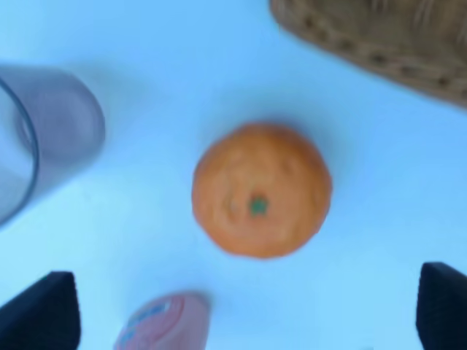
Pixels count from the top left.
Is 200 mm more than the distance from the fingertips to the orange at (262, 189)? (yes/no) yes
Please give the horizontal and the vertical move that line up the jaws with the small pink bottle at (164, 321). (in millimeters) left 42, then down 96
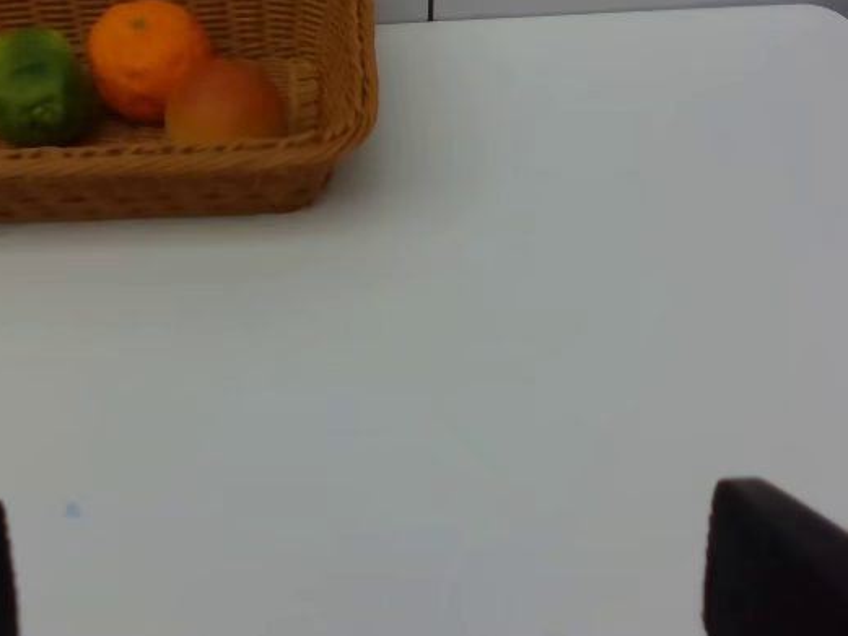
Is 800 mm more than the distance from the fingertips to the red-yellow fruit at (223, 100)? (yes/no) yes
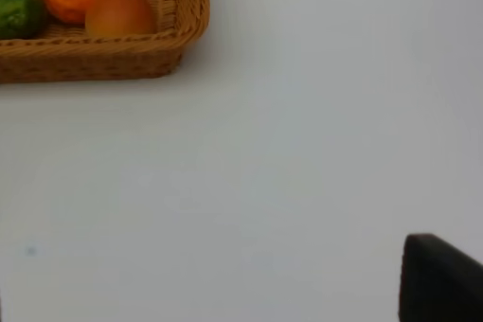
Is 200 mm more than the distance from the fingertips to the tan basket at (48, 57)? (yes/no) no
